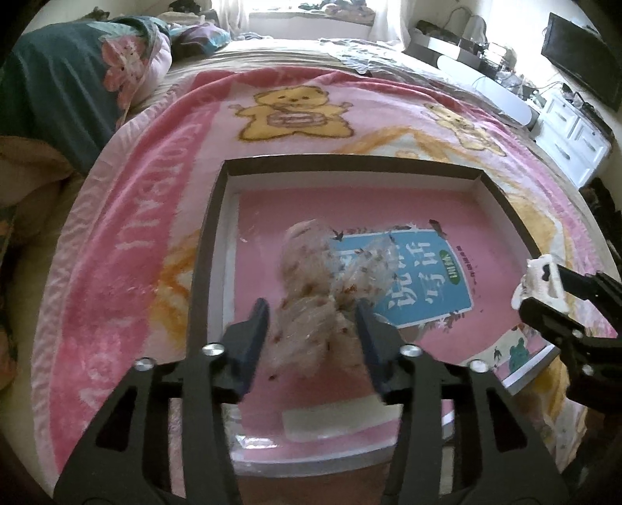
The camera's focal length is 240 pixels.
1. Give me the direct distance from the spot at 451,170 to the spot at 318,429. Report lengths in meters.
0.281 m
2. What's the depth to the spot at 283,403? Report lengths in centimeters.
12.0 cm
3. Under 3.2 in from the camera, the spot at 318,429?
no
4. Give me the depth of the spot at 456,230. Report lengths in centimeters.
21.4 cm
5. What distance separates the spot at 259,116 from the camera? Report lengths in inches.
12.5 in
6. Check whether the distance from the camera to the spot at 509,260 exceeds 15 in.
no
